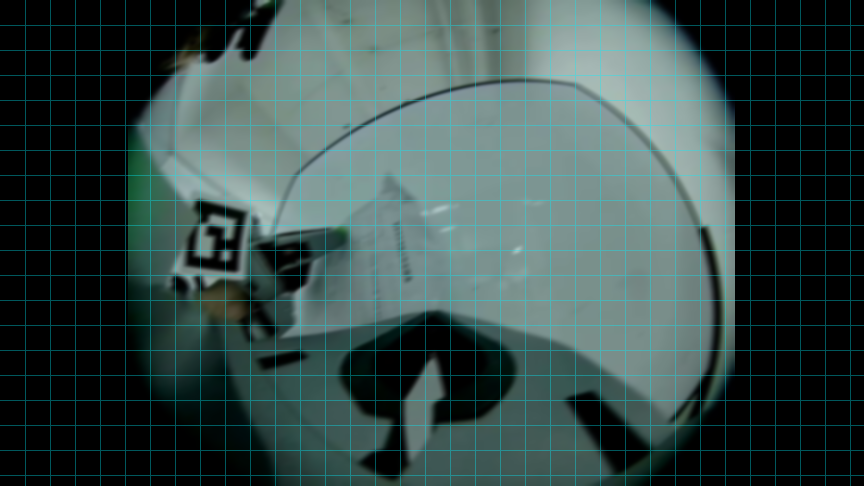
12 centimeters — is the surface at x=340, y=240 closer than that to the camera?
no
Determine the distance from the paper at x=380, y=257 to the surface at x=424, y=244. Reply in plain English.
Roughly 5.8 centimeters.
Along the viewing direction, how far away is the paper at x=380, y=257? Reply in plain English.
Its depth is about 16.6 centimeters.
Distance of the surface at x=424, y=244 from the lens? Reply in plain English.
That's 15.2 centimeters.
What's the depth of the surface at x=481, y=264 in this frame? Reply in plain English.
It's 13.1 centimeters away.
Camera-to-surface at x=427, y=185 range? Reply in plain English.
18.5 centimeters.
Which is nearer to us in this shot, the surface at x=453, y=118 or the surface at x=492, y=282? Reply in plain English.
Should be the surface at x=492, y=282.
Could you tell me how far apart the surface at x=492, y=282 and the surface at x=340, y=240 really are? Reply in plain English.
Looks like 19.9 centimeters.
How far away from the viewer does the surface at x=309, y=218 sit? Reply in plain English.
Its depth is about 27.0 centimeters.
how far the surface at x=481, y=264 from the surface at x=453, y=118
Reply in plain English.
About 29.2 centimeters, straight-line.
